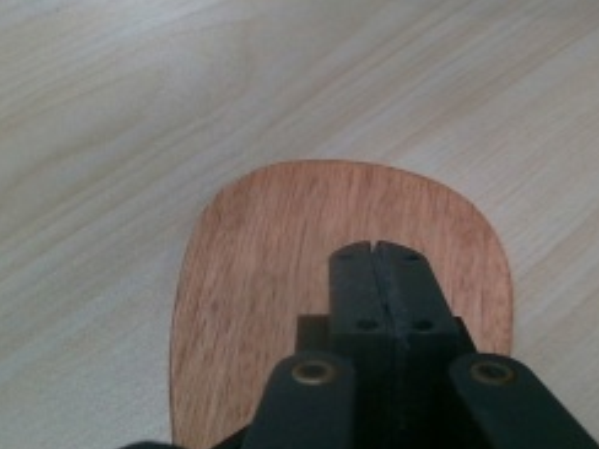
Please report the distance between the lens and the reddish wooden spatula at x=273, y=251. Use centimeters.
~10.8 cm
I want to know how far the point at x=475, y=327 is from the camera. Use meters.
~0.101 m
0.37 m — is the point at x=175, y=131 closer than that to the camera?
yep
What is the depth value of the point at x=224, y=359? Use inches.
~3.8 in
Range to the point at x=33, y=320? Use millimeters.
~128 mm
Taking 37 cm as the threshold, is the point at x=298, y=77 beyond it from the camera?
nope
